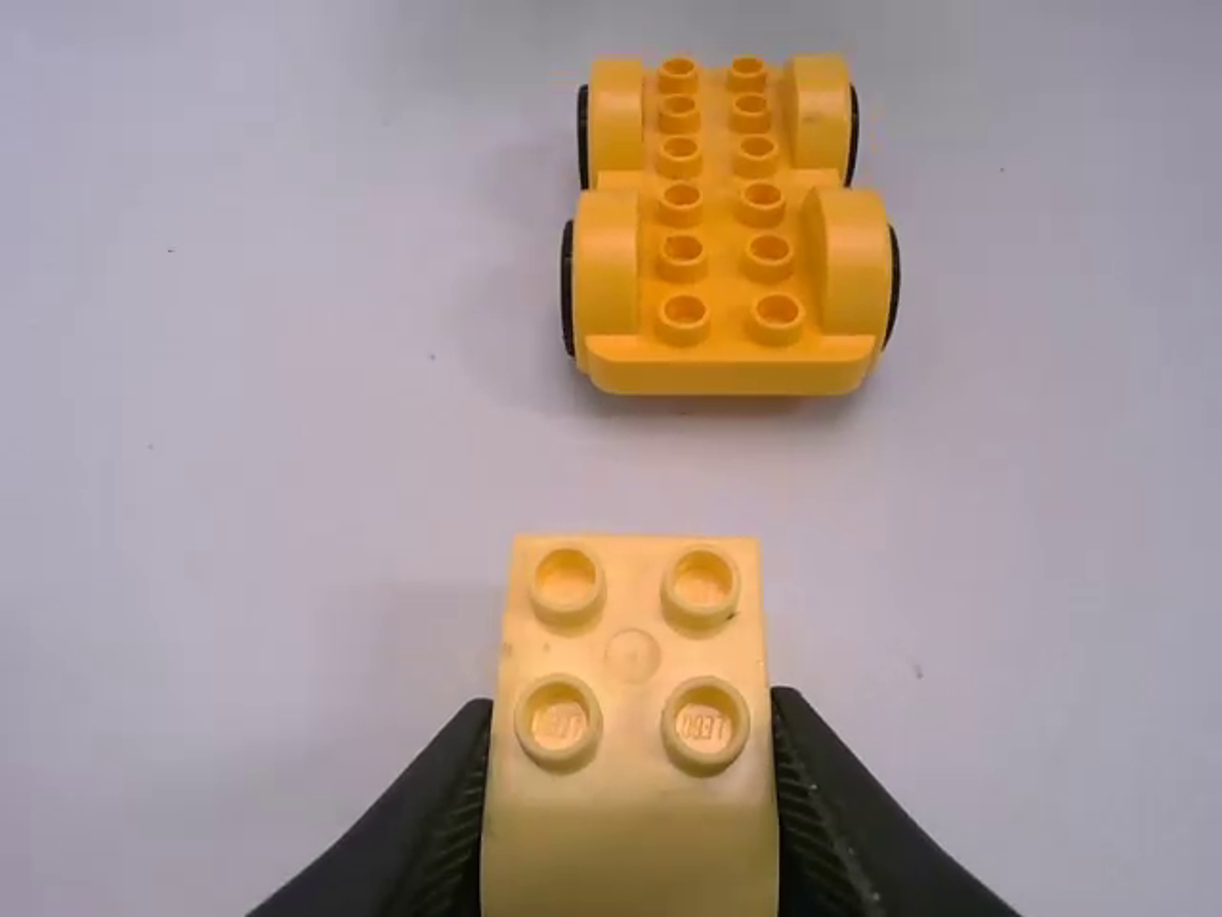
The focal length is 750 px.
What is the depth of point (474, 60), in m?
0.225
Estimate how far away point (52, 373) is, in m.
0.159
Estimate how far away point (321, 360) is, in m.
0.159
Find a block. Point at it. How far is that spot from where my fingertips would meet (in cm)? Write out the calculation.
Where the fingertips would meet: pixel (631, 736), depth: about 9.5 cm
Block: pixel (631, 803), depth: about 8.2 cm
Forward = object depth - fingertip depth = 8.2 - 9.5 = -1.3 cm
Right of the fingertips: about 0.0 cm
Down from the fingertips: about 0.3 cm
Total distance = sqrt(forward^2 + right^2 + down^2) = sqrt((-1.3)^2 + 0.0^2 + 0.3^2) = 1.3 cm
